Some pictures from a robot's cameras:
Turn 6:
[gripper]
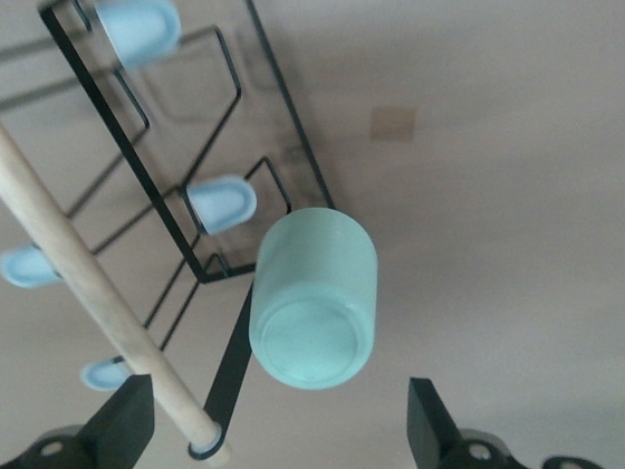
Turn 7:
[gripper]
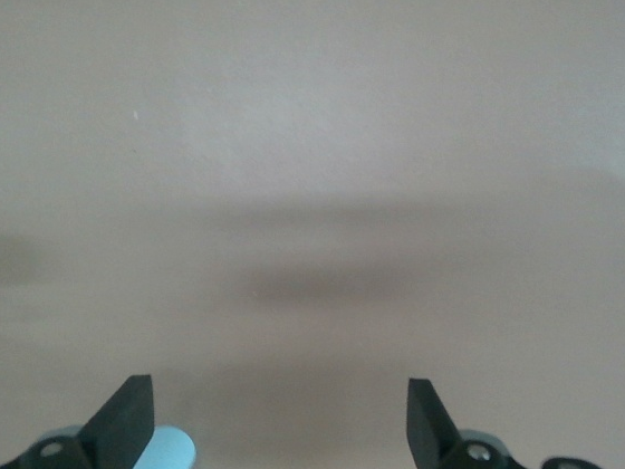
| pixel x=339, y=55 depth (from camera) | 0.506 m |
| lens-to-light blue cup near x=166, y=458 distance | 0.527 m |
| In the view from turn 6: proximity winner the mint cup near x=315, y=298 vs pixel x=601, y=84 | The mint cup near x=315, y=298 |
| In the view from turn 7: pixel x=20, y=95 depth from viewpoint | 0.499 m |
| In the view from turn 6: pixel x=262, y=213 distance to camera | 0.339 m |
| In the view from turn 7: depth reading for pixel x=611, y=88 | 0.524 m |
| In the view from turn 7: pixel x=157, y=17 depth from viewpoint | 0.491 m |
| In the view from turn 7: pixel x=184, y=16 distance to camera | 0.492 m |
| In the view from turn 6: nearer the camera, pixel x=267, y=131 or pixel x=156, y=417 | Pixel x=267, y=131 |
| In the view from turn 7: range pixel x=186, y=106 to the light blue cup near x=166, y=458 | 0.427 m |
